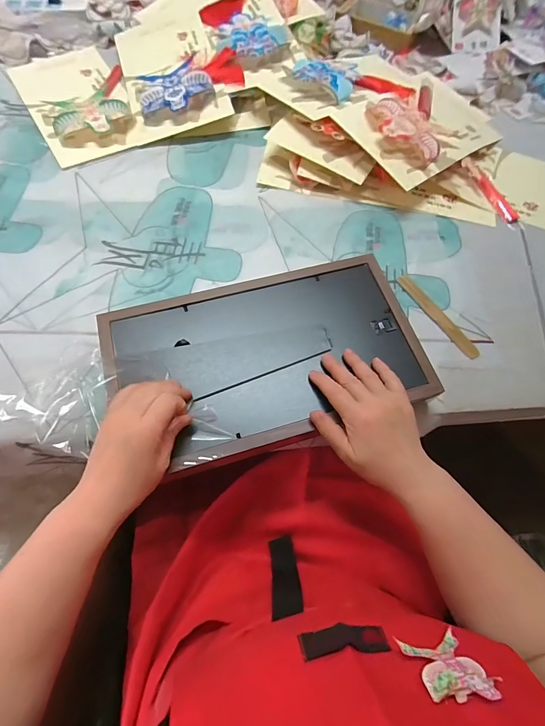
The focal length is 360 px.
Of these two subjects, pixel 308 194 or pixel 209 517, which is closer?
pixel 209 517

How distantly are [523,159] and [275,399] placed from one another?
654 millimetres

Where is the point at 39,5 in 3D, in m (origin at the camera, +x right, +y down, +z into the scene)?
(-0.498, -0.765, 0.771)

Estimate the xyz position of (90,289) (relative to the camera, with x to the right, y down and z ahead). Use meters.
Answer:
(-0.247, -0.100, 0.490)

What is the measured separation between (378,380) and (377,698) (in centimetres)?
25.2

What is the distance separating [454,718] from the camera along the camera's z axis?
19.9cm

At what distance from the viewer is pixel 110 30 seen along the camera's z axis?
74.9 cm

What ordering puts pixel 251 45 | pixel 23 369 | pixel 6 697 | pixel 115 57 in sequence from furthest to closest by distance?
pixel 115 57, pixel 251 45, pixel 23 369, pixel 6 697

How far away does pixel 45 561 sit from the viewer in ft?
0.874

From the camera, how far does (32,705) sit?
0.245 m

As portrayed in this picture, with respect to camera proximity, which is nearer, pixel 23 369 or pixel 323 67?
pixel 23 369

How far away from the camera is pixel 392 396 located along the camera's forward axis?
1.200 ft

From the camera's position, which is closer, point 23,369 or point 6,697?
point 6,697

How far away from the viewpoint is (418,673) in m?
0.227

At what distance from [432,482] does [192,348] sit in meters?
0.281

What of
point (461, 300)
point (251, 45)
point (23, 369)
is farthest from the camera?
point (251, 45)

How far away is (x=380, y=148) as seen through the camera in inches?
21.90

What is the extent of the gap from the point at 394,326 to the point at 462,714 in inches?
13.05

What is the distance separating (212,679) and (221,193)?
589mm

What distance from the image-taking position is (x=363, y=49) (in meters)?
0.764

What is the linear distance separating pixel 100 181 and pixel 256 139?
275 millimetres

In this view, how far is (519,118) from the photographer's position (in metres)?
0.720

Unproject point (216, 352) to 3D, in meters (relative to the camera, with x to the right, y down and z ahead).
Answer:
(-0.064, -0.012, 0.411)
